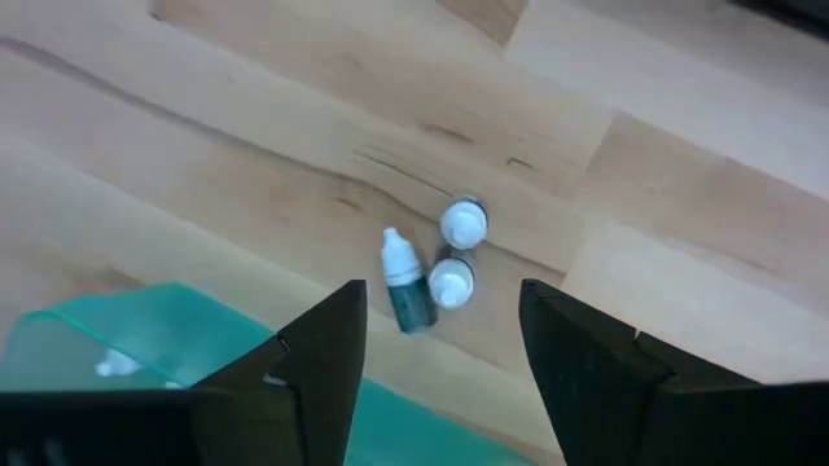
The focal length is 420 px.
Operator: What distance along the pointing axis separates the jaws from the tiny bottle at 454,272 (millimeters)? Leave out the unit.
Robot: 53
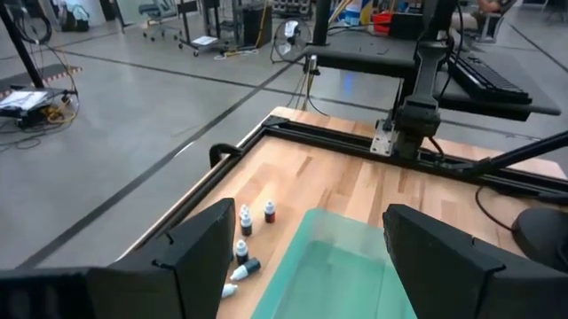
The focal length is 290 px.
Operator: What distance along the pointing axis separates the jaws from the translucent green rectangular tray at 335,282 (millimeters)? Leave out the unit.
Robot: 254
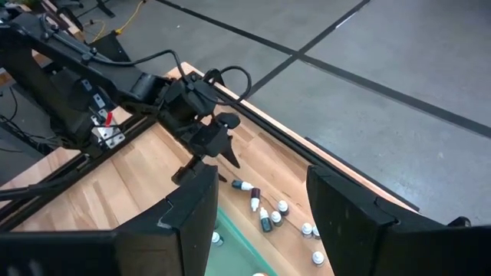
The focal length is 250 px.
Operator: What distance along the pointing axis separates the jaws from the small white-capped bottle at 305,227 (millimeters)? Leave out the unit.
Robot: 261
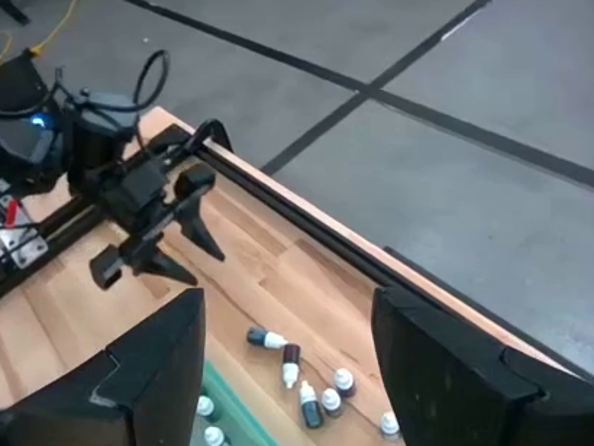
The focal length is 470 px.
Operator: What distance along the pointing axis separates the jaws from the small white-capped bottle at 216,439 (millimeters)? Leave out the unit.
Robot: 270
